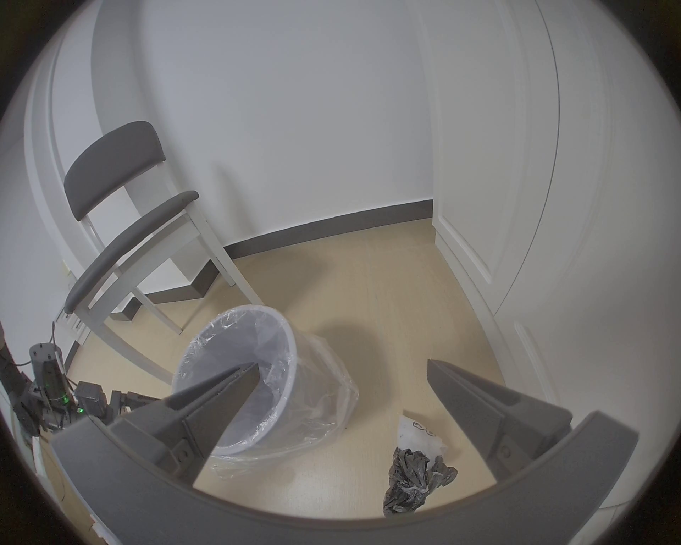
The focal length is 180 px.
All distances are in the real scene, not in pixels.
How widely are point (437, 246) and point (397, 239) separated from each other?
0.547ft

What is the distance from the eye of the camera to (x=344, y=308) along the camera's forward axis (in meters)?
0.544

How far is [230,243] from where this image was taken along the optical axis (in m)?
0.900

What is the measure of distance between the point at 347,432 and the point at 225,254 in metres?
0.477

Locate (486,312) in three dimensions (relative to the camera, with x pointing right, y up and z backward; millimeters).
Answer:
(342, -92, -358)

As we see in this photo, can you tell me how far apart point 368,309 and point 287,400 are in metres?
0.383

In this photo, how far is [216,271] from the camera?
872 millimetres

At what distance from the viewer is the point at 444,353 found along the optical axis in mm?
375

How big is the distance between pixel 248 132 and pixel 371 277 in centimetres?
72.9

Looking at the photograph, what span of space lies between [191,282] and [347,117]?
958mm

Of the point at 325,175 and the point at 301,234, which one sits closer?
the point at 325,175

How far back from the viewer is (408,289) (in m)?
0.540

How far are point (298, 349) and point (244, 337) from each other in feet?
0.491

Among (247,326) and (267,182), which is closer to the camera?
(247,326)

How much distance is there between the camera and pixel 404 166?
2.145 ft

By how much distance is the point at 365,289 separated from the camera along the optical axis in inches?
22.85

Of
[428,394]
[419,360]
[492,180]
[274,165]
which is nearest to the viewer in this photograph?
[492,180]

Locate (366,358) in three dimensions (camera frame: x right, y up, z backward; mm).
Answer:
(61, -205, -417)

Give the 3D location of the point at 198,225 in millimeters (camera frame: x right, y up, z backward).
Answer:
(-303, 101, -322)

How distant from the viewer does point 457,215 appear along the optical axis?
41.5 cm

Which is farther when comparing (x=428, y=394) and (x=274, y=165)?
(x=274, y=165)

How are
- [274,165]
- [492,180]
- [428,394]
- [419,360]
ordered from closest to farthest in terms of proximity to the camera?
[492,180] < [428,394] < [419,360] < [274,165]

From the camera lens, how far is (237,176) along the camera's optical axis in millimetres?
672
